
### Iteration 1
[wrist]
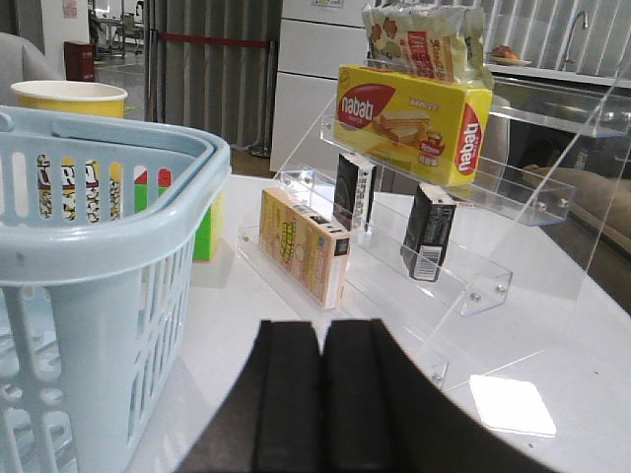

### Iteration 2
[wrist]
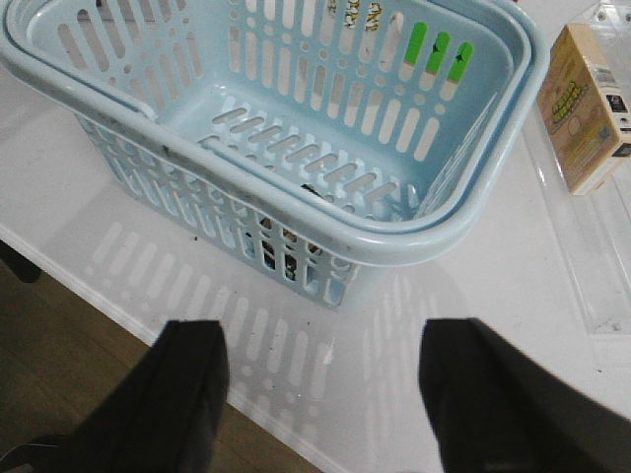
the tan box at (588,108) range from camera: 18.0 inches
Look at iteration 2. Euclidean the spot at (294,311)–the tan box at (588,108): 13.0 inches
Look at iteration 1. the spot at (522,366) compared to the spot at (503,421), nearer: the spot at (503,421)
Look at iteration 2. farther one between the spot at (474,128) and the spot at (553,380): the spot at (474,128)
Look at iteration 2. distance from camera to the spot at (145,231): 17.0 inches
